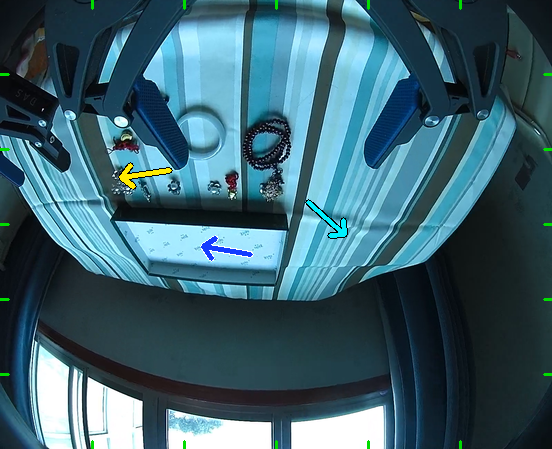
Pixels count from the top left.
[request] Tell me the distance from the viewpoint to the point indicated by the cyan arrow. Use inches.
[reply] Somewhere near 15.7 inches.
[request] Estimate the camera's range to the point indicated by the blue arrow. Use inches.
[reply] I'd estimate 16.7 inches.
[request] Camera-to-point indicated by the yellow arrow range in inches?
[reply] Estimated at 10.6 inches.
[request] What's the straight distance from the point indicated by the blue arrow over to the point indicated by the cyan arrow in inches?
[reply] Roughly 11.3 inches in a straight line.
